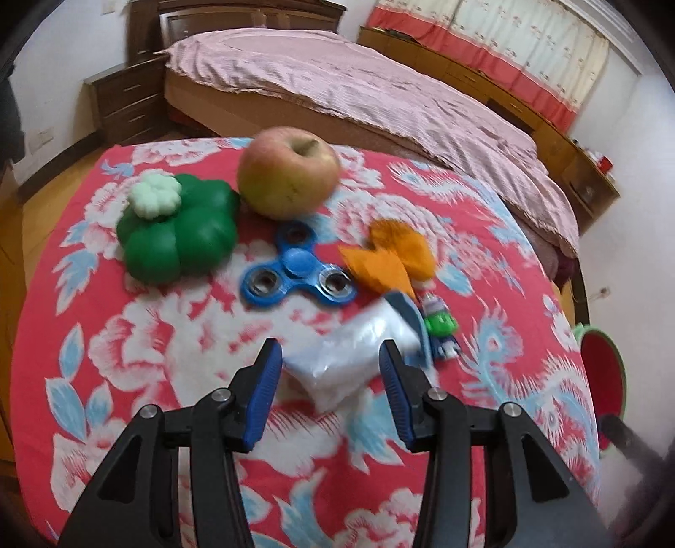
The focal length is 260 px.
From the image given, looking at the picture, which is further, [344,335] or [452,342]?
[452,342]

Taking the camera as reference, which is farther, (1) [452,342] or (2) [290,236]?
(2) [290,236]

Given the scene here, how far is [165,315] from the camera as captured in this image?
0.131 m

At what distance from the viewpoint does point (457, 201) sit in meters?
0.287

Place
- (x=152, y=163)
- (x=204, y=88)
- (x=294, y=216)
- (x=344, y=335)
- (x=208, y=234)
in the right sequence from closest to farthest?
(x=344, y=335) < (x=208, y=234) < (x=294, y=216) < (x=152, y=163) < (x=204, y=88)

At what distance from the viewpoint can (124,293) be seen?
0.423 feet

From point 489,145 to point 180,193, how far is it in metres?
0.881

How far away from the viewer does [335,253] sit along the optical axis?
18.8 centimetres

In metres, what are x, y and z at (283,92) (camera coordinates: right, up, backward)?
(-0.159, 0.585, -0.650)

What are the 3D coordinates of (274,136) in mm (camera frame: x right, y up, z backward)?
(-39, 93, -149)

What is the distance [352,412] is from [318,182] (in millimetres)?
139

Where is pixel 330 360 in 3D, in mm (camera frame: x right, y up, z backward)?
(-2, -37, -114)

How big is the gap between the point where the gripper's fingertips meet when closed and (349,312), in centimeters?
3.7

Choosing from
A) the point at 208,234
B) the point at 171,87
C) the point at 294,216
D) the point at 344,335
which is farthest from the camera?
the point at 171,87

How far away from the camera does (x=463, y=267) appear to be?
8.59 inches

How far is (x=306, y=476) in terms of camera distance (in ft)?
0.343

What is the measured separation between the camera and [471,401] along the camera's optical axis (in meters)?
0.147

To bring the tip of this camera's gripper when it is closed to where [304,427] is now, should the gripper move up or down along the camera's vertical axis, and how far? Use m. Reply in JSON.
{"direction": "down", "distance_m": 0.043}

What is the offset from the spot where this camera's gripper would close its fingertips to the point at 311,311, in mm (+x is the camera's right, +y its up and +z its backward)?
(-14, 15, -28)

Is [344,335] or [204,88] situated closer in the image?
[344,335]

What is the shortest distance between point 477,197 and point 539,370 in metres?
0.244

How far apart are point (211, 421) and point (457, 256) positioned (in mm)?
232

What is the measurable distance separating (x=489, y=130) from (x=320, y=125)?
27.87 inches

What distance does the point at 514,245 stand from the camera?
0.898 feet

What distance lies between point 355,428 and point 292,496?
5.3cm

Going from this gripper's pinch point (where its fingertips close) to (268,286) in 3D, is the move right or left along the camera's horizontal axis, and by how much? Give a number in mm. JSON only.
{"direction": "left", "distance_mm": 40}

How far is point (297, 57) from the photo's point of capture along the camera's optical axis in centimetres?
87.5
